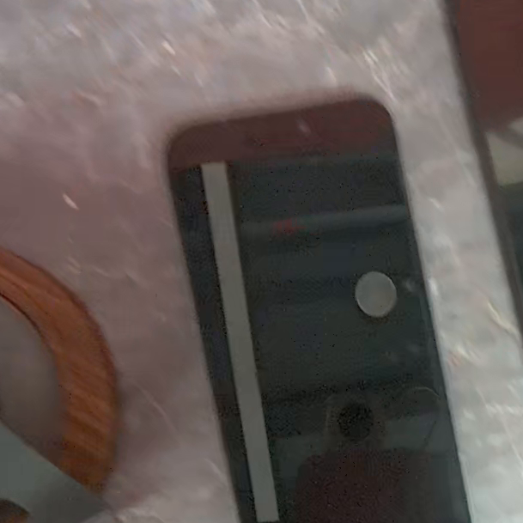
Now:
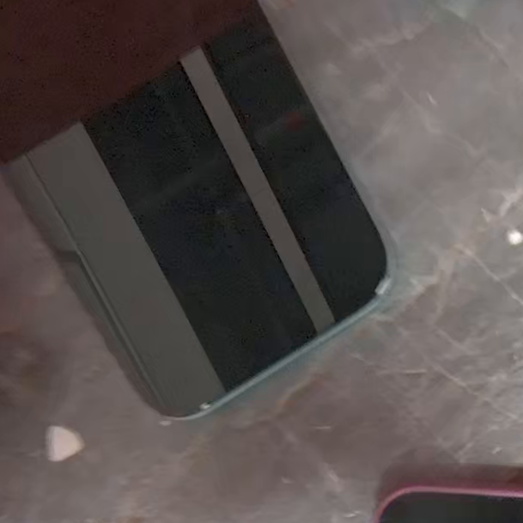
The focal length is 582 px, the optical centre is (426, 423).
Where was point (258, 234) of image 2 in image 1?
[388, 516]
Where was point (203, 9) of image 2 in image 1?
[401, 357]
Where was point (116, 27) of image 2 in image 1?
[336, 345]
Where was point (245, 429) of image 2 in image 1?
out of view
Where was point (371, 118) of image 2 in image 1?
[486, 456]
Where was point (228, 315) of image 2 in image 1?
out of view
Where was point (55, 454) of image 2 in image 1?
out of view
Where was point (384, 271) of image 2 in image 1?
out of view
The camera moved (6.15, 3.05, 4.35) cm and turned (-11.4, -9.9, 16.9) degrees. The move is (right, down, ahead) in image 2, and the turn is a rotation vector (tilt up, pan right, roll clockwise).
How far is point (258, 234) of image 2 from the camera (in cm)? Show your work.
In image 1: (388, 516)
Lens distortion: small, but non-square pixels can throw off triangulation
Depth ≈ 13.6 cm
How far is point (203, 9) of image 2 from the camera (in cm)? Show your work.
In image 1: (401, 357)
Lens distortion: small, but non-square pixels can throw off triangulation
Depth ≈ 12.9 cm
